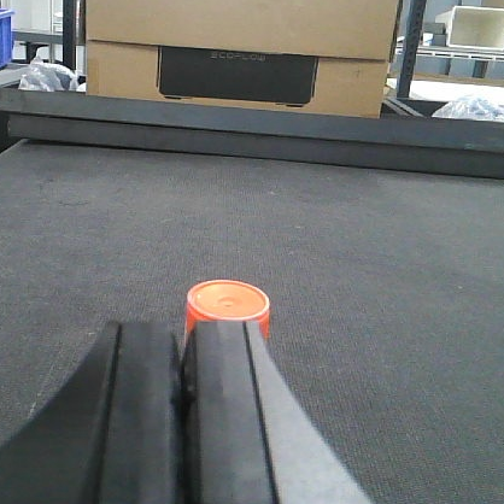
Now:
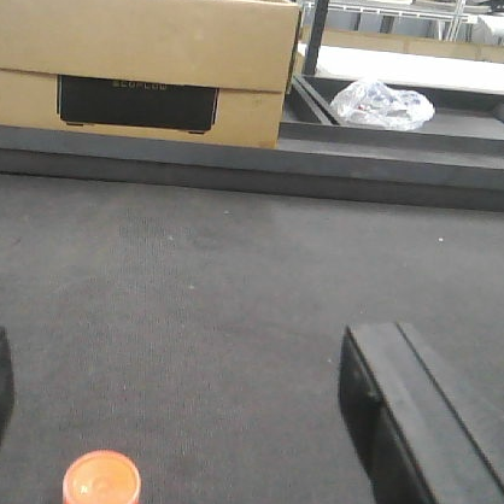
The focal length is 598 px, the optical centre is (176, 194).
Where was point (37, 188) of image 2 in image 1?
[136, 157]
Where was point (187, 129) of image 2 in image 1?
[285, 102]
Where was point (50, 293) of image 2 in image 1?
[153, 224]
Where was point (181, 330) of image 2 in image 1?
[291, 256]
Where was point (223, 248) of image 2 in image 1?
[329, 203]
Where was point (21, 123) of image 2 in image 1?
[121, 97]
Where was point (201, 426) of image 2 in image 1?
[321, 323]
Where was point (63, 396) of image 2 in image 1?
[172, 292]
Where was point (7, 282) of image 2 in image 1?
[111, 215]
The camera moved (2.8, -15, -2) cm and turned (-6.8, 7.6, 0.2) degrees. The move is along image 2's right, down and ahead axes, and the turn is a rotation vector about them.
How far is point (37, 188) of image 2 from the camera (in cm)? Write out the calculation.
Match in image 1: (136, 157)
Lens distortion: small
With the camera's turn undone = (136, 157) rotated by (6.8, -7.6, -0.2) degrees = (54, 84)
Shift in y = 84 - 188 = -104 px
Pixels from centre = 84 - 194 = -110 px
Depth = (focal length · move down - pixels from centre · move ahead) / shift = (598 · (-15) - (-110) · (-2)) / (-104) = (-8970 - 220) / (-104) = -9190 / (-104) = 88.4 cm
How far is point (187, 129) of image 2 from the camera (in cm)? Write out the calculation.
Match in image 1: (285, 102)
Lens distortion: small
With the camera's turn undone = (285, 102) rotated by (6.8, -7.6, -0.2) degrees = (206, 29)
Shift in y = 29 - 129 = -100 px
Pixels from centre = 29 - 194 = -165 px
Depth = (focal length · move down - pixels from centre · move ahead) / shift = (598 · (-15) - (-165) · (-2)) / (-100) = (-8970 - 330) / (-100) = -9300 / (-100) = 93.0 cm
